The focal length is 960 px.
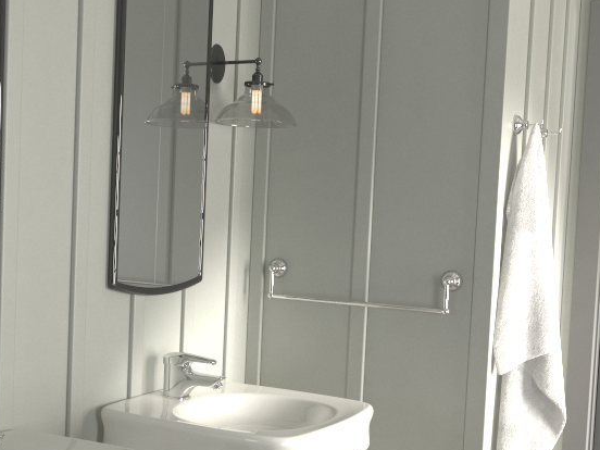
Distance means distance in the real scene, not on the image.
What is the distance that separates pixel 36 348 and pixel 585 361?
7.13 feet

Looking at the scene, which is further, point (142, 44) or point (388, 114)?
point (388, 114)

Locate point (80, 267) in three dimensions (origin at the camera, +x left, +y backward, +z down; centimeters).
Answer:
(51, -223, 10)

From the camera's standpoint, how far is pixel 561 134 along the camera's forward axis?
11.0 ft

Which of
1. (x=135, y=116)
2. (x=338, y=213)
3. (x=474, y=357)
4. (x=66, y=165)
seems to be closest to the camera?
(x=66, y=165)

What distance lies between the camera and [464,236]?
2.71 metres

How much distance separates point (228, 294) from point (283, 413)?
45 centimetres

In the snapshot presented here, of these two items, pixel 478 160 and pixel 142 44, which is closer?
pixel 142 44

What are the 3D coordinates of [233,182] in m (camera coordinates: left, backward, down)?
(0.20, -2.86, -0.13)

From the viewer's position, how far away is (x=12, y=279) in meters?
2.02

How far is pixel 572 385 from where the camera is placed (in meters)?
3.56

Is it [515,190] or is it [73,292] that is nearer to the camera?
[73,292]

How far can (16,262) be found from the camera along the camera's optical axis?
6.66 feet

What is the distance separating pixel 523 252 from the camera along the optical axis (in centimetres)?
273

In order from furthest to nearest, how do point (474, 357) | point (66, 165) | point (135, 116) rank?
point (474, 357) → point (135, 116) → point (66, 165)

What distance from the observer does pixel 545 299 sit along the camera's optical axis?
273cm

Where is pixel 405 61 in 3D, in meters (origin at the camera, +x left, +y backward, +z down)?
(-0.30, -2.79, -0.46)

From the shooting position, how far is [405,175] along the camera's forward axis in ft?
9.15

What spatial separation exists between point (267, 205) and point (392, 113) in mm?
482

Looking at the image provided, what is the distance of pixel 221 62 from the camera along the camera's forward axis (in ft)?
9.03

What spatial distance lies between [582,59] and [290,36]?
3.98 ft

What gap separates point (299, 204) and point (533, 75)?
79 centimetres

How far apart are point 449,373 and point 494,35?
94 cm
